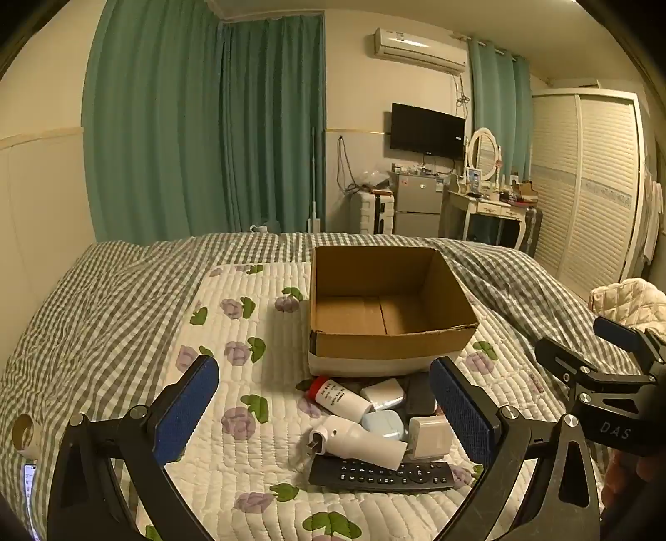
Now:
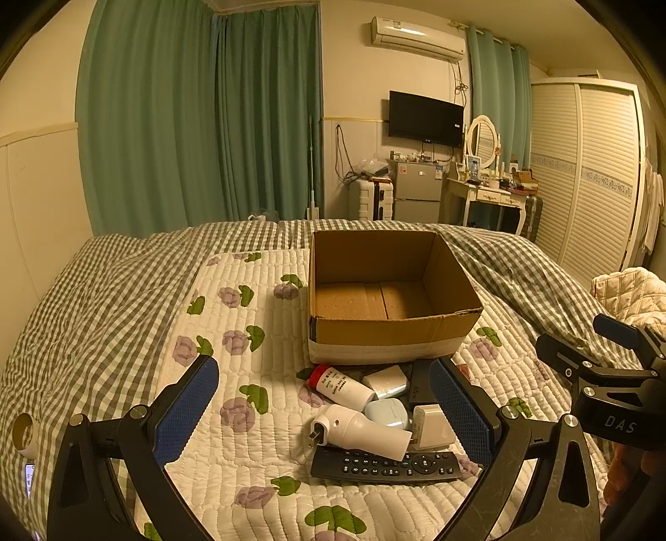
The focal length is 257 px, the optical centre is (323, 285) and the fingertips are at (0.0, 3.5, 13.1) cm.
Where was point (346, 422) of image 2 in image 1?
[343, 432]
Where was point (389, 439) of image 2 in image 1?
[385, 449]
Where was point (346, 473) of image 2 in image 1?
[343, 481]
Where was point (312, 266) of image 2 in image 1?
[313, 280]
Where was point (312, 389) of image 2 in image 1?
[311, 400]
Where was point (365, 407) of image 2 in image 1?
[362, 418]
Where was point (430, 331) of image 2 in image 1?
[427, 346]
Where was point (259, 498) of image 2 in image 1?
[258, 504]
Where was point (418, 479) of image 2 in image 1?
[413, 488]
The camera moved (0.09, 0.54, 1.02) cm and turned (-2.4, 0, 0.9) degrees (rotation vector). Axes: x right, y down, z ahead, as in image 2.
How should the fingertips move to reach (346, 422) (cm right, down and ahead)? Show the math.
In image 1: (343, 432)
Lens distortion: too large to triangulate
Depth by eye: about 22.2 cm
Right of the camera: about 2.2 cm
Down from the camera: about 13.2 cm
From the fingertips = (right, down, depth) - fingertips = (2.2, 13.2, 22.2) - (0.0, 3.5, 13.1) = (2.2, 9.7, 9.1) cm
Between the fingers? no
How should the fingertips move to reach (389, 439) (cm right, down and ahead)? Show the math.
In image 1: (385, 449)
Lens distortion: too large to triangulate
Depth by eye: about 20.4 cm
Right of the camera: about 6.2 cm
Down from the camera: about 14.5 cm
From the fingertips = (right, down, depth) - fingertips = (6.2, 14.5, 20.4) - (0.0, 3.5, 13.1) = (6.2, 11.0, 7.3) cm
Between the fingers? no
